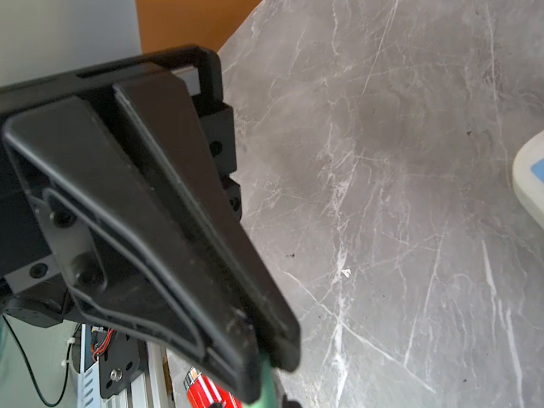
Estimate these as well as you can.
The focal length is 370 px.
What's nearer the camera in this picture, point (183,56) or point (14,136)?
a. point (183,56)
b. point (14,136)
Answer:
b
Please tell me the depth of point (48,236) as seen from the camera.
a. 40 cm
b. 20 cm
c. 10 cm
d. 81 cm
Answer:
c
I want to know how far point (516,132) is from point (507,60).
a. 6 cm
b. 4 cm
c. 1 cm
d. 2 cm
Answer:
a
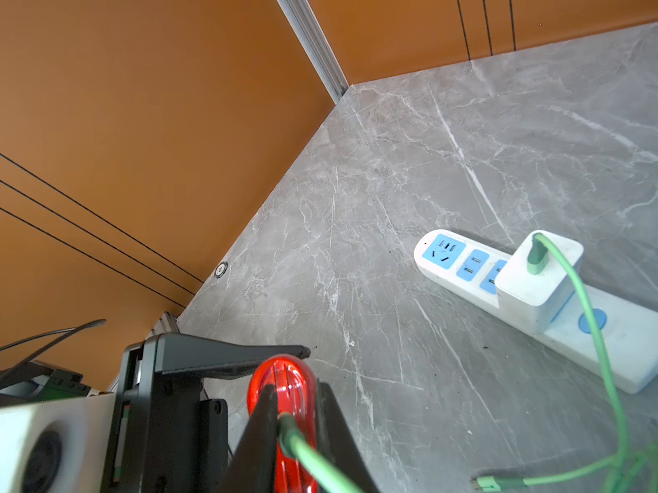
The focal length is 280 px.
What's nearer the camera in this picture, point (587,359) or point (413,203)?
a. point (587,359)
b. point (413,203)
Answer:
a
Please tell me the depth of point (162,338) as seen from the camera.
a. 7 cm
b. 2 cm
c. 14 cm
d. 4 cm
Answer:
c
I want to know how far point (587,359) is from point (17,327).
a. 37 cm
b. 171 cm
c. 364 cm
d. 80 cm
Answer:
d
